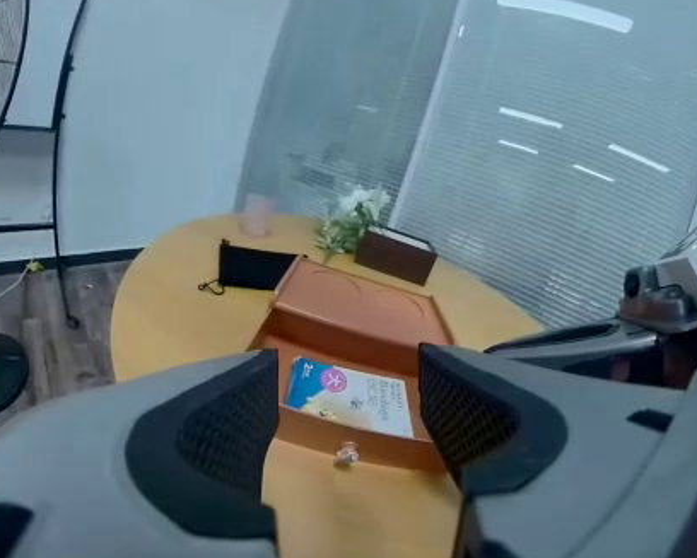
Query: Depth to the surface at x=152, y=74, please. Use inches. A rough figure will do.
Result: Around 34 inches.
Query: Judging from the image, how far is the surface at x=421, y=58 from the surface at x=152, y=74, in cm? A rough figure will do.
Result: They're about 135 centimetres apart.
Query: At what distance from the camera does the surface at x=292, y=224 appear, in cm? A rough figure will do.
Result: Depth: 77 centimetres.
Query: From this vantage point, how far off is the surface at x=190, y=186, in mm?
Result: Looks like 1352 millimetres.
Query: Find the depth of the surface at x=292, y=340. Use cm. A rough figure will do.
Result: I'd estimate 33 centimetres.
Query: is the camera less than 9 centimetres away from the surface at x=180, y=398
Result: yes
